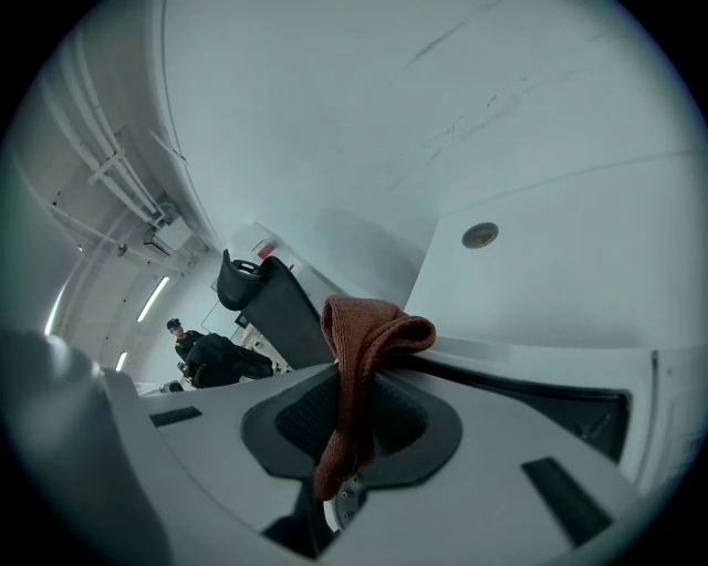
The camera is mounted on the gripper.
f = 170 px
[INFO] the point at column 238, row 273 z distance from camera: 45.3 centimetres
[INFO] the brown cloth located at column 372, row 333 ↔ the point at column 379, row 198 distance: 43.8 centimetres
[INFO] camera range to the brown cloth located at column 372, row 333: 9.9 centimetres
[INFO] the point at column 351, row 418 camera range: 8.9 centimetres
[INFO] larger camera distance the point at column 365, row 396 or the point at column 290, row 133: the point at column 290, row 133
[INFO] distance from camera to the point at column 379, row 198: 43.9 centimetres
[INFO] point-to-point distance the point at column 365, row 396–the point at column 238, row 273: 52.4 centimetres
